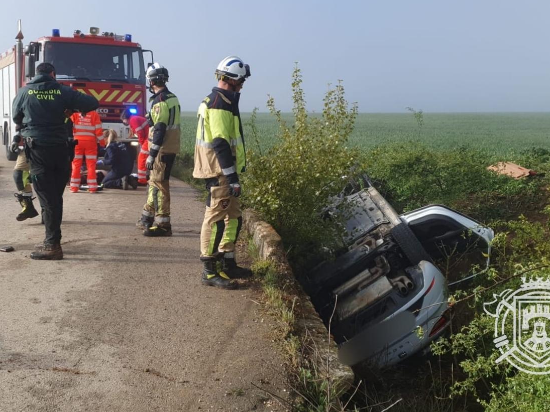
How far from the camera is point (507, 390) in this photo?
15.4ft

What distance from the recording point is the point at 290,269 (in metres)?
5.96

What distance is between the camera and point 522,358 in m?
4.35

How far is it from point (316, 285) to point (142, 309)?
7.73 ft

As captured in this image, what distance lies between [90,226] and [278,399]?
501 cm

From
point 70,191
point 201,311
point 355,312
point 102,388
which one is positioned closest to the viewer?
point 102,388

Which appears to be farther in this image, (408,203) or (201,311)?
(408,203)

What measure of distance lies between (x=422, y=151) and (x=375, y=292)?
5.67 meters

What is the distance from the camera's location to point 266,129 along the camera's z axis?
49.6 metres

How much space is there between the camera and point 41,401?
357 cm

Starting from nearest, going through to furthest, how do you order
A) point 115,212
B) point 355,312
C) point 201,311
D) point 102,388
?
1. point 102,388
2. point 201,311
3. point 355,312
4. point 115,212

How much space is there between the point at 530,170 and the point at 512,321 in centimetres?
696

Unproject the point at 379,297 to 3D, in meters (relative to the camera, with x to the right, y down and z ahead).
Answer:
(1.05, 0.92, 6.32)

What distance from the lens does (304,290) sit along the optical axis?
6.75 meters

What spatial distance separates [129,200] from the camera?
10.2 metres

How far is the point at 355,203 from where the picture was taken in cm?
755

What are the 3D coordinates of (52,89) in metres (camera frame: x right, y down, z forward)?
(-2.32, -1.22, 6.57)

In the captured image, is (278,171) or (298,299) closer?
(298,299)

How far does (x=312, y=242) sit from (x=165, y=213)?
6.19ft

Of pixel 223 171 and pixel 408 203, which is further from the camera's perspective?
pixel 408 203

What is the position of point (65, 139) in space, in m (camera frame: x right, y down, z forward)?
(-2.25, -0.72, 6.76)

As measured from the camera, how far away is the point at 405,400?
540 centimetres

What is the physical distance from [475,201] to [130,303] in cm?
670
